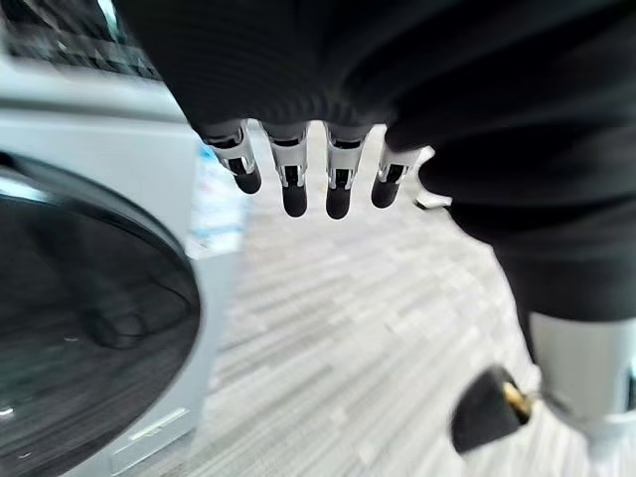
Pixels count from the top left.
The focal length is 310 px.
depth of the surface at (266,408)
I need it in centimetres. roughly 75.7 centimetres
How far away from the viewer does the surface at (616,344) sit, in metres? roughly 0.114 metres
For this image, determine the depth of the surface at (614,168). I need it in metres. roughly 0.061 metres
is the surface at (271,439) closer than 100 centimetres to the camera yes
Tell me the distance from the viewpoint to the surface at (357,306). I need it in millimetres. roughly 1176 millimetres
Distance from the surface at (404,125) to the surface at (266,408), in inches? roughly 31.9 inches
